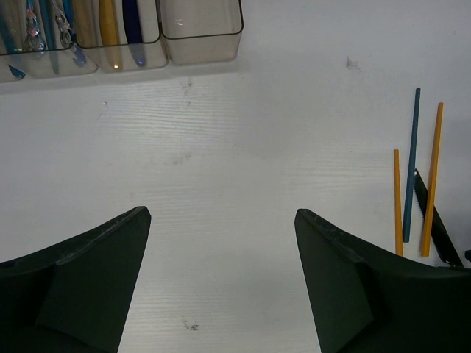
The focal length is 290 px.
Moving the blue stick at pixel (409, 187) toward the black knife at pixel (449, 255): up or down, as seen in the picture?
down
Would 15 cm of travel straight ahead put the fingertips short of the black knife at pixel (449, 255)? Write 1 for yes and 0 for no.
0
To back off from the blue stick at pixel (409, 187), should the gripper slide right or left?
left
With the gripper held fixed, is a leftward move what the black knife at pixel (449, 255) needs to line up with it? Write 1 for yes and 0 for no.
1
